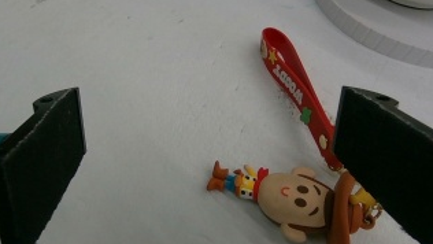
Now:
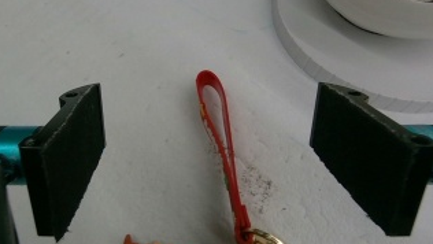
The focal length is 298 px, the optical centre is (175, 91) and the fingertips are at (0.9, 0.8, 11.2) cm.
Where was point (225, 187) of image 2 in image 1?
[303, 126]
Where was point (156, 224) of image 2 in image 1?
[240, 156]
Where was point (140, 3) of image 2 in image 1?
out of view
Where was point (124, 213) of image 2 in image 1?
[205, 147]
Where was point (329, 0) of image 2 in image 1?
out of view
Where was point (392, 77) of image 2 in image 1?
out of view
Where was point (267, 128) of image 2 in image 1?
[329, 80]
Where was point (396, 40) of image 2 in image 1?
out of view
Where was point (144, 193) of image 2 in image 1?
[223, 131]
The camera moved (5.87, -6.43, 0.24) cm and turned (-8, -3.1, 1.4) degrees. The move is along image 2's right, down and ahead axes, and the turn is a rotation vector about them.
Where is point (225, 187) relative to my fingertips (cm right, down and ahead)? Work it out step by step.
In image 1: (303, 126)
Lens distortion: small
Without the rotation = (303, 126) rotated by (8, 3.1, -1.4) degrees = (322, 81)
Shift in y = 81 − 187 = -106 px
Pixels from centre = 81 − 91 = -10 px
Depth = (focal length × move down − pixels from centre × move ahead) ÷ shift = (298 × (-6.43) − (-10) × 0.24) ÷ (-106) = (-1916.14 − (-2.4)) ÷ (-106) = -1913.74 ÷ (-106) = 18.1 cm
Right of the camera = (x − centre x) × depth ÷ focal length = (225 − 175) × 18.1 ÷ 298 = 3.0 cm
Down from the camera = (y − centre y) × depth ÷ focal length = (187 − 91) × 18.1 ÷ 298 = 5.8 cm
Offset = (right, down, depth) − fingertips = (3.0, 5.8, 18.1) − (0.9, 0.8, 11.2) = (2.1, 5.0, 6.9) cm
Between the fingers? no
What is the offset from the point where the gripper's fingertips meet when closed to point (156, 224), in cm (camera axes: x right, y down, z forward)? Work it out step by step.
In image 1: (240, 156)
Lens distortion: small
Without the rotation = (240, 156) rotated by (8, 3.1, -1.4) degrees = (257, 112)
Shift in y = 112 − 224 = -112 px
Pixels from centre = 112 − 91 = 21 px
Depth = (focal length × move down − pixels from centre × move ahead) ÷ shift = (298 × (-6.43) − 21 × 0.24) ÷ (-112) = (-1916.14 − 5.04) ÷ (-112) = -1921.18 ÷ (-112) = 17.2 cm
Right of the camera = (x − centre x) × depth ÷ focal length = (156 − 175) × 17.2 ÷ 298 = -1.1 cm
Down from the camera = (y − centre y) × depth ÷ focal length = (224 − 91) × 17.2 ÷ 298 = 7.7 cm
Offset = (right, down, depth) − fingertips = (-1.1, 7.7, 17.2) − (0.9, 0.8, 11.2) = (-2.0, 6.9, 6.0) cm
Between the fingers? no
